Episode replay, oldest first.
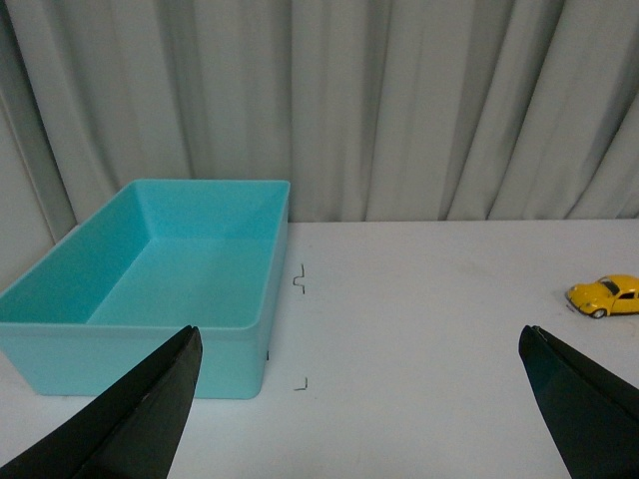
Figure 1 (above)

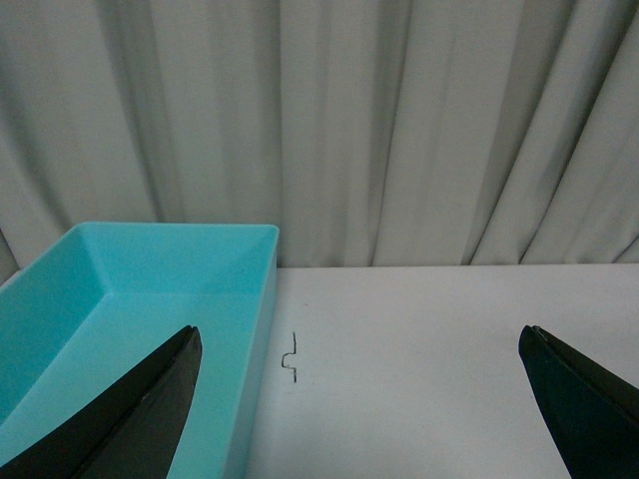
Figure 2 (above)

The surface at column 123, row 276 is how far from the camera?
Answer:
roughly 49.4cm
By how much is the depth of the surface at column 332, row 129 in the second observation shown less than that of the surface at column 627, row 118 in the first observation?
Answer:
14.0cm
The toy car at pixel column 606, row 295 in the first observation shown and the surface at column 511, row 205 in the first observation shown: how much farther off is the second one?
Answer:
roughly 18.4cm
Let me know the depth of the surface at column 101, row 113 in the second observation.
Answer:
roughly 40.9cm
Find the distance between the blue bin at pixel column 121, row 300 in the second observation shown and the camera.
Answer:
roughly 49.8cm
